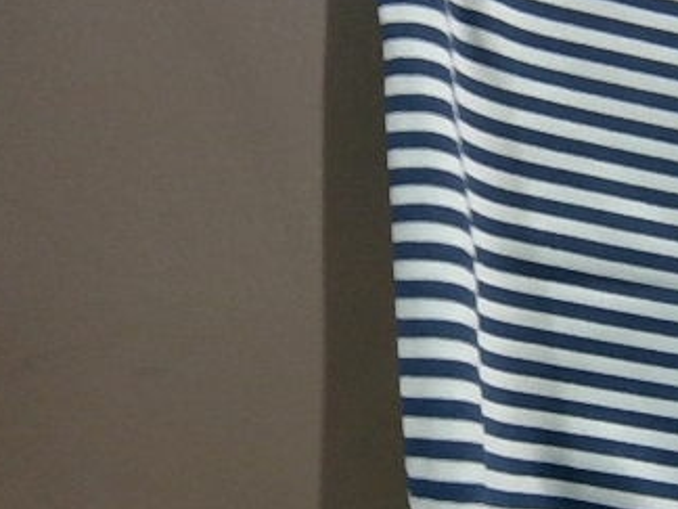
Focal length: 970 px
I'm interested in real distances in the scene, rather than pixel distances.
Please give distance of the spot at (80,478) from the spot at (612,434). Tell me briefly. My estimate is 0.101 metres.
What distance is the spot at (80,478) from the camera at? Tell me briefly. About 0.183 metres.
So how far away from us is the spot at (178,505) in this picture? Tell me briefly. 0.183 metres from the camera.
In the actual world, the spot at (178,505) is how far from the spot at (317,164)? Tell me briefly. The distance is about 0.069 metres.
